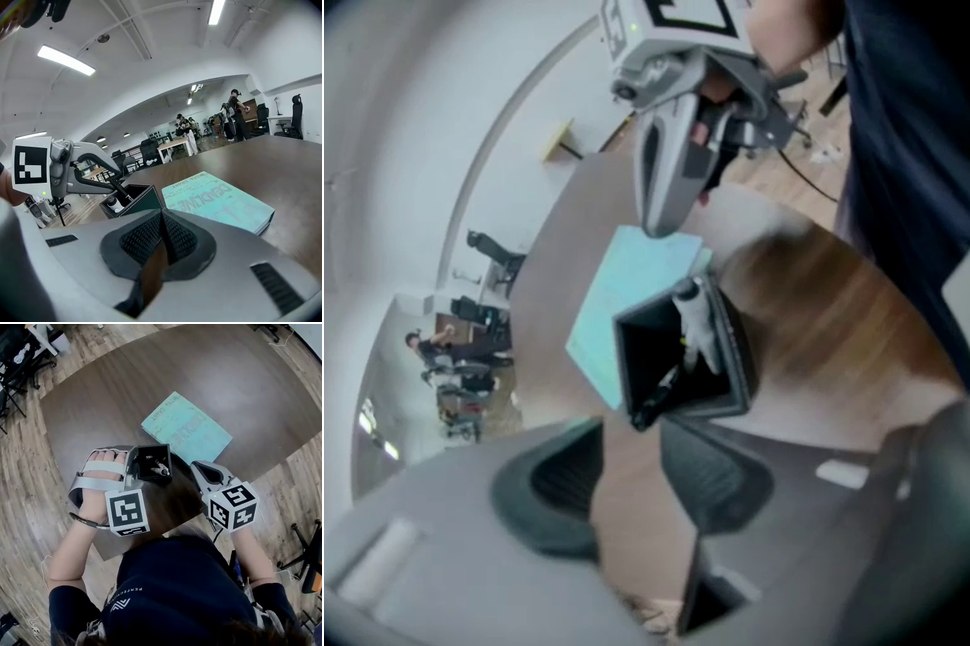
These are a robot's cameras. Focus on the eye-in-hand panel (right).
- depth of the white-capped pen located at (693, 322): 11.4 cm
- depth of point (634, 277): 27.0 cm
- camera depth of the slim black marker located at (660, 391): 14.1 cm
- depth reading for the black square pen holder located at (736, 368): 9.9 cm
